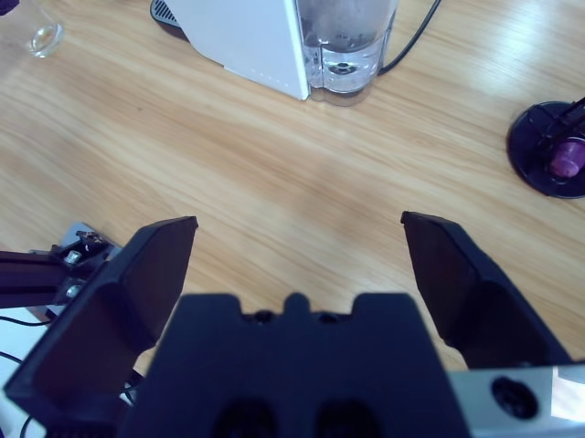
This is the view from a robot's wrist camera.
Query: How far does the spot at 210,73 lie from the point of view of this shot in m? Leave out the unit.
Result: 0.364
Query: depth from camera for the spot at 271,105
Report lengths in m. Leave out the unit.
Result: 0.344
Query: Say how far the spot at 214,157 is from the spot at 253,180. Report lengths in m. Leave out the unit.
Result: 0.062
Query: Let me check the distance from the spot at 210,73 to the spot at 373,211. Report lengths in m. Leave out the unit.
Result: 0.284
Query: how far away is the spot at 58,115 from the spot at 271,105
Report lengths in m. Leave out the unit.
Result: 0.322
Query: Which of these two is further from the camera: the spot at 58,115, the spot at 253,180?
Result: spot at 58,115
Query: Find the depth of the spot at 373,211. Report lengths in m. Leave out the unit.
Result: 0.305
